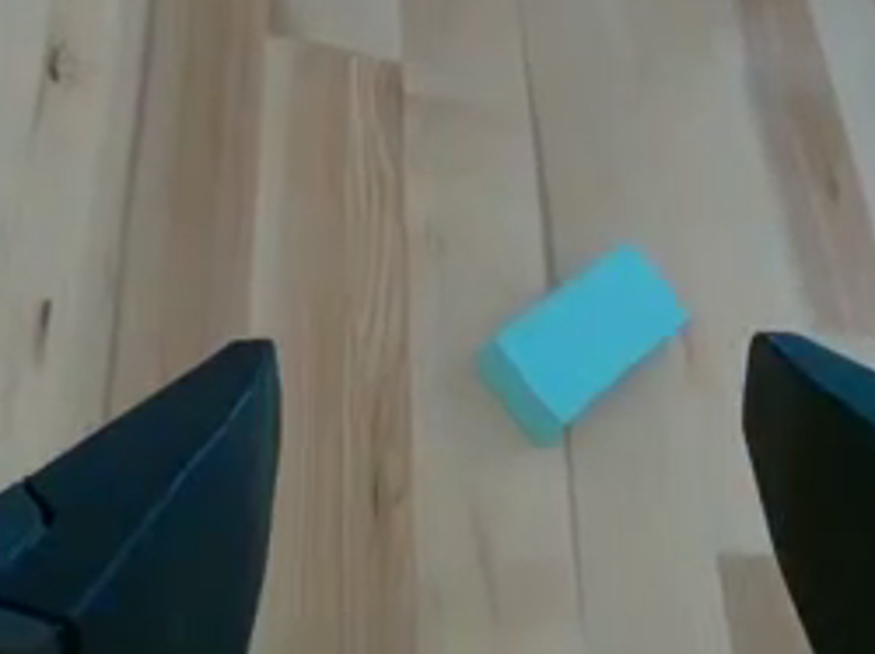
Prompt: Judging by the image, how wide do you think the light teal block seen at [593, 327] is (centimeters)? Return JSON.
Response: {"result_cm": 2.9}

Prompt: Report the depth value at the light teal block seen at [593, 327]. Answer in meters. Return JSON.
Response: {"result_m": 0.312}

